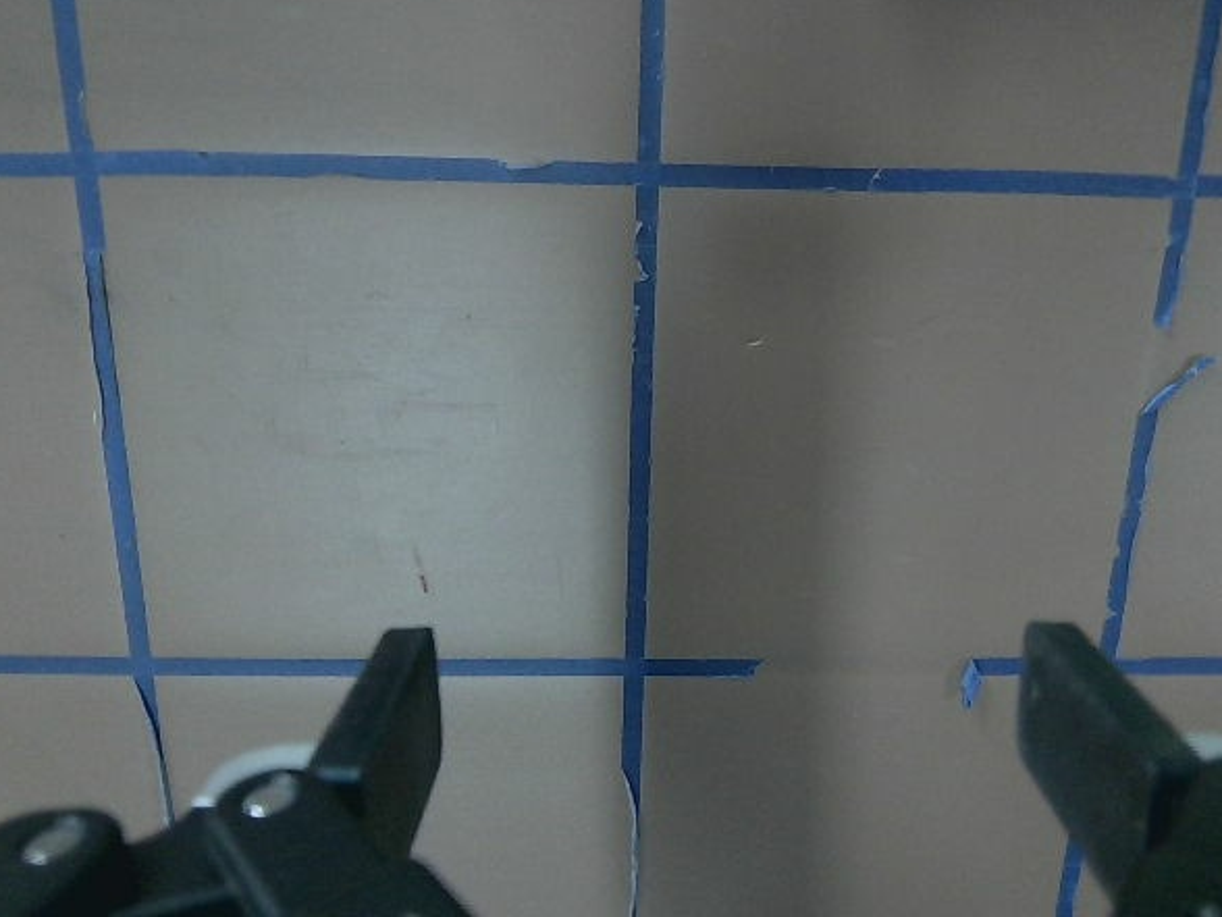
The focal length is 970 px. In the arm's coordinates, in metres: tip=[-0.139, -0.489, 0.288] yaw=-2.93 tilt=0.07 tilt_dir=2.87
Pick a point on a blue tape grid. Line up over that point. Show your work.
Blue tape grid: pixel (645, 335)
Spot straight below the gripper: (658, 350)
Offset right in the picture: about -0.006 m
Offset up in the picture: about 0.006 m
Picture right, in the arm's axes = (cos(yaw), sin(yaw)) = (cos(-2.93), sin(-2.93)) = (-0.978, -0.210)
Picture up, in the arm's axes = (-sin(yaw), cos(yaw)) = (0.210, -0.978)
Move = offset right * picture right + offset up * picture up = -0.006 * (-0.978, -0.210) + 0.006 * (0.210, -0.978) = (0.007, -0.005) m
Target = tip + move = (-0.139, -0.489) + (0.007, -0.005) = (-0.132, -0.494) m
Length of the move = sqrt(0.007^2 + (-0.005)^2) = 0.009 m
Lined up to begin with (within 0.02 m)? 0.009 < 0.02, so yes
